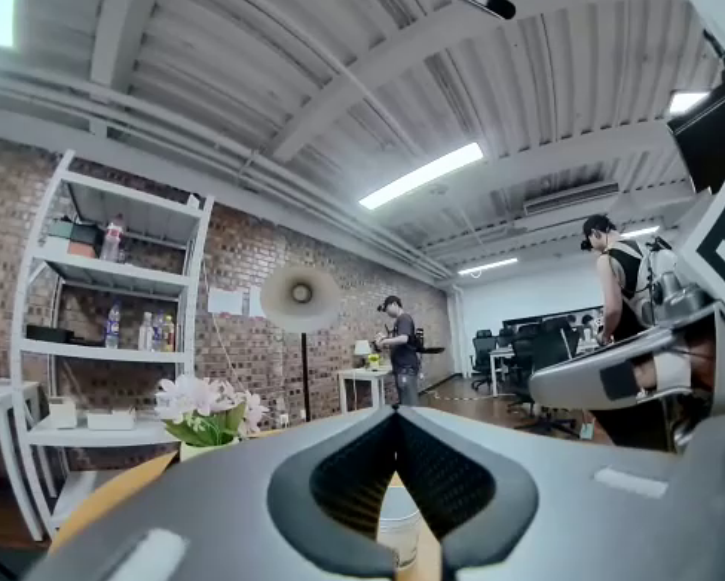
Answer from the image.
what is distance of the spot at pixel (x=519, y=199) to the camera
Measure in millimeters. 2645 millimeters.
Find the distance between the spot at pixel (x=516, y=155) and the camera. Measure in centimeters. 183.7 centimeters or so.
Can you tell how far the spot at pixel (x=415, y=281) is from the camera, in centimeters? 437.6 centimeters, roughly.
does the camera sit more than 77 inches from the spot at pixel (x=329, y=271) Yes.
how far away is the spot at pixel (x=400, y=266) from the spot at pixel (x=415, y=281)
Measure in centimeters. Looks like 57.3 centimeters.
